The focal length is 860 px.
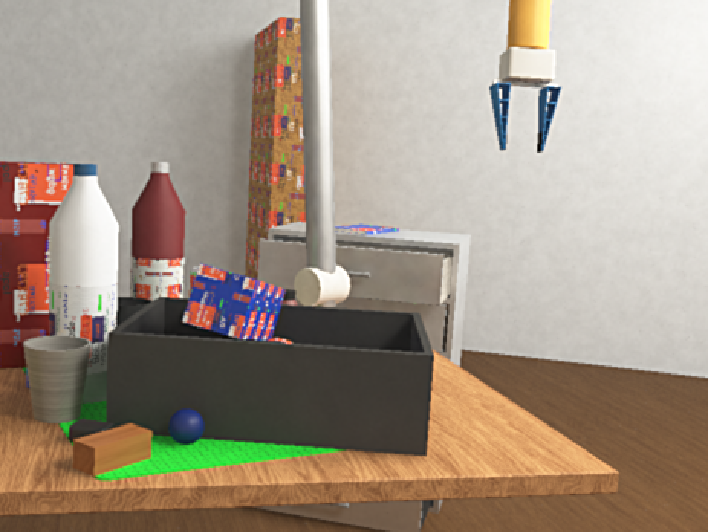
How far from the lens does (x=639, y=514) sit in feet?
8.004

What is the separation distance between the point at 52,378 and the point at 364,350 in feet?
1.227

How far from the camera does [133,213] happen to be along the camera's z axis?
1378 mm

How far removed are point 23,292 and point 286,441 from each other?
1.634 feet

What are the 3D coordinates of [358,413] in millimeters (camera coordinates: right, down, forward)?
(5, 171, 995)

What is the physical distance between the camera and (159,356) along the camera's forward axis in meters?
0.989

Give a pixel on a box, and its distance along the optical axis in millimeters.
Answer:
(233,304), 1021 millimeters

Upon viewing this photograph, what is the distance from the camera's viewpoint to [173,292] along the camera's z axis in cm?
139.4

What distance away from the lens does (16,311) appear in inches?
48.51

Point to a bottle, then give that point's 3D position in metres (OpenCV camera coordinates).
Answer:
(158,239), at (-0.316, -0.043, 1.367)

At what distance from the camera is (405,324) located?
4.052ft

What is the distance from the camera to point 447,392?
1291 millimetres

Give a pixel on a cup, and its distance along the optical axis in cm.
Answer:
[57, 376], 100.2 cm

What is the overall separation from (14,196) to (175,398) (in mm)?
435

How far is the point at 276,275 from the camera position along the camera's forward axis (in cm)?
222.3

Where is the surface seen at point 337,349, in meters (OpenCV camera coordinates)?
(-0.020, 0.096, 0.986)
